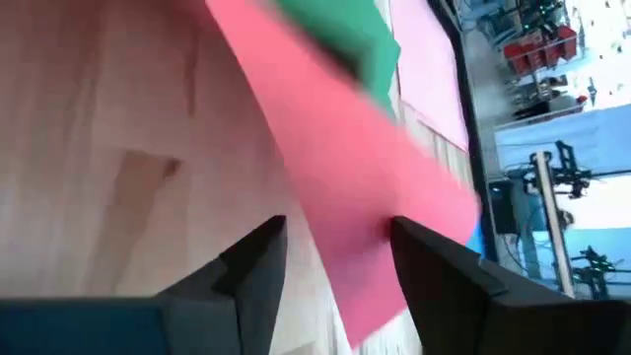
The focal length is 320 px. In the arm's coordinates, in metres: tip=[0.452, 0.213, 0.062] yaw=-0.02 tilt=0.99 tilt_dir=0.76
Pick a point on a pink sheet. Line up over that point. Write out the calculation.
Pink sheet: at (365, 178)
Spot straight below the gripper: (345, 232)
Offset right in the image ≈ 0.002 m
Offset up in the image ≈ 0.018 m
Image right, in the arm's axes = (cos(yaw), sin(yaw)) = (cos(-0.02), sin(-0.02)) = (1.000, -0.020)
Image up, in the arm's axes = (-sin(yaw), cos(yaw)) = (0.020, 1.000)
Move = offset right × image right + offset up × image up = 0.002 × (1.000, -0.020) + 0.018 × (0.020, 1.000) = (0.002, 0.018) m
Target = tip + move = (0.452, 0.213) + (0.002, 0.018) = (0.454, 0.231) m
Distance to move = √(0.002² + 0.018²) = 0.018 m
Lined up to begin with (within 0.02 m)? 0.018 < 0.02, so yes
